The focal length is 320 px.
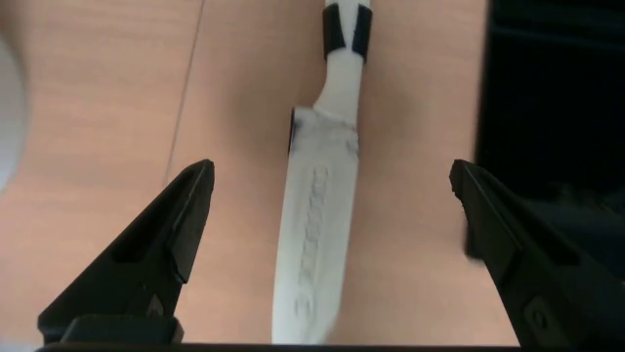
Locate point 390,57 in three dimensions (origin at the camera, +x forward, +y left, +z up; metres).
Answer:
(0.201, -0.050, 0.074)

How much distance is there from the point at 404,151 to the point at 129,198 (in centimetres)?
16.9

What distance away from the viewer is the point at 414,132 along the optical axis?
0.658ft

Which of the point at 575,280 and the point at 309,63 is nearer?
the point at 575,280

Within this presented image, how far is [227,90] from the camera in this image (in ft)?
0.640

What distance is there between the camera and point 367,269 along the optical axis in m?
0.195

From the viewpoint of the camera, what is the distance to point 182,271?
9.3 centimetres

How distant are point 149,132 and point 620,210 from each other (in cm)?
29.5

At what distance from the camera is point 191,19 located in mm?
201

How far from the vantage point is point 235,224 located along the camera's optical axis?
0.193 metres

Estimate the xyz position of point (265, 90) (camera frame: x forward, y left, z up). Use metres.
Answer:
(0.195, 0.028, 0.051)

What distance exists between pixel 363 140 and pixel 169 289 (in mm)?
144

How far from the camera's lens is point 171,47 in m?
0.199

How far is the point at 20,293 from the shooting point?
18.3 cm

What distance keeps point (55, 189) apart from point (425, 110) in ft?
0.757

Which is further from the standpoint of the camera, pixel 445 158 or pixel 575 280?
pixel 445 158

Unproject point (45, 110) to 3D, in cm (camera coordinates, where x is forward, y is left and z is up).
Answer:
(19.6, 16.4, 3.9)

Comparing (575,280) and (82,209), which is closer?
(575,280)

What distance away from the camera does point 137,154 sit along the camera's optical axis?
19.1 cm

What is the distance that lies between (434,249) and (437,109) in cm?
8.8

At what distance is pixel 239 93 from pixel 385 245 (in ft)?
0.424
